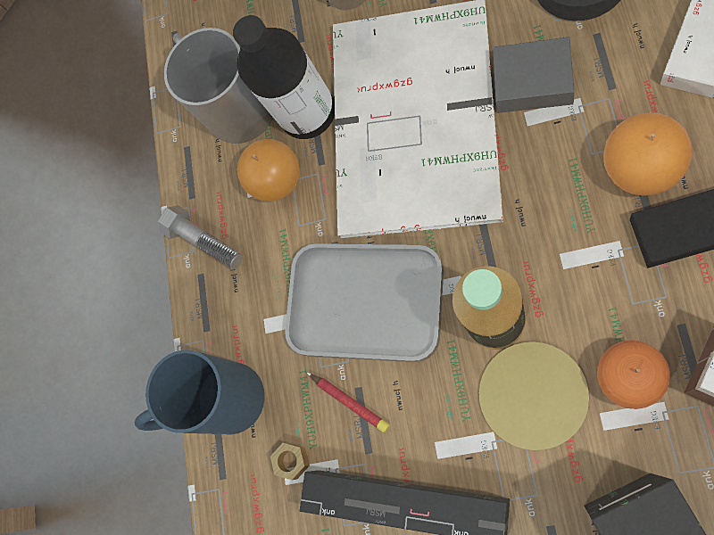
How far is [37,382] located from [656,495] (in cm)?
170.2

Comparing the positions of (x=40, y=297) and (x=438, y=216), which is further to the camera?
(x=40, y=297)

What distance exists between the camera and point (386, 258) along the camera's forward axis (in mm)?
758

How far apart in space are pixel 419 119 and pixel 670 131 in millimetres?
248

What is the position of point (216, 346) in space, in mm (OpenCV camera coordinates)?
(-151, 85, 786)

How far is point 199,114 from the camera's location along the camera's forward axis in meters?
0.767

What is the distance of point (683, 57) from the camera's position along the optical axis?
707 millimetres

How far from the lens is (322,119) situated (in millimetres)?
792

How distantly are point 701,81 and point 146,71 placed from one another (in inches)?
64.55

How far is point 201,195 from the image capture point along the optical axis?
833mm

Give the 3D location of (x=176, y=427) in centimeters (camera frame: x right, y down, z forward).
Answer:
(-16.6, 14.7, 67.4)

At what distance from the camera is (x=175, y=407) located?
0.716 m

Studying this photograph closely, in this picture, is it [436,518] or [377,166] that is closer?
[436,518]

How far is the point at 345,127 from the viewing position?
794 millimetres

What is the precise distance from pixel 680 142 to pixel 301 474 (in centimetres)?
47.5

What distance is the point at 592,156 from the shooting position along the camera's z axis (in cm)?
73.2

